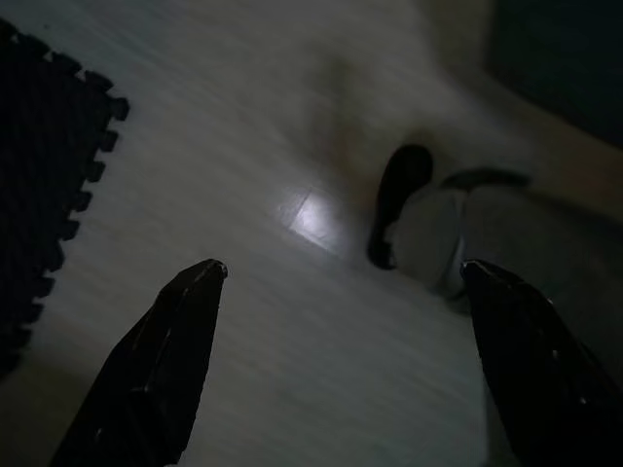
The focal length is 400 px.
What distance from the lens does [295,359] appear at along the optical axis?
0.622 meters

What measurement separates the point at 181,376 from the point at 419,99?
21.96 inches

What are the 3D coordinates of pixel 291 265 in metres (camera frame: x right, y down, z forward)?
(-0.035, 0.050, 0.602)

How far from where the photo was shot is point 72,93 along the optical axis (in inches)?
22.90

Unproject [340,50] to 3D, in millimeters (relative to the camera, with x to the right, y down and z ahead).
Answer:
(36, -256, 560)

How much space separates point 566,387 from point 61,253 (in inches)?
27.72

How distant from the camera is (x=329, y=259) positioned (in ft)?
1.970

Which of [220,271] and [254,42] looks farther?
[254,42]

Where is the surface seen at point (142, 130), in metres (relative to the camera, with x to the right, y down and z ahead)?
(-0.255, -0.150, 0.588)

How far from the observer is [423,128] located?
570mm

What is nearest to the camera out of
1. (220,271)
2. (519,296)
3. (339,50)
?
(519,296)

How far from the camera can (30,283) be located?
0.623m

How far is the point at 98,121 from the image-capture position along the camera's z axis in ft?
1.911

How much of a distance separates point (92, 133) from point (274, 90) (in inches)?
10.92

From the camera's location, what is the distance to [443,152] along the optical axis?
57.3 centimetres

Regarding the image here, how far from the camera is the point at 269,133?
1.893 ft

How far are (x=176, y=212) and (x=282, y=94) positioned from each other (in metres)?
0.234

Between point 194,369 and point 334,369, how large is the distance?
57.0cm

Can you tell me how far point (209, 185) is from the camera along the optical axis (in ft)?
1.932

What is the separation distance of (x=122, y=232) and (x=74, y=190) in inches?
3.71

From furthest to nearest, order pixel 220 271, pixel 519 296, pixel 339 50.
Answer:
pixel 339 50 > pixel 220 271 > pixel 519 296

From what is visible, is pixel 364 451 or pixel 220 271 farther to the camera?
pixel 364 451
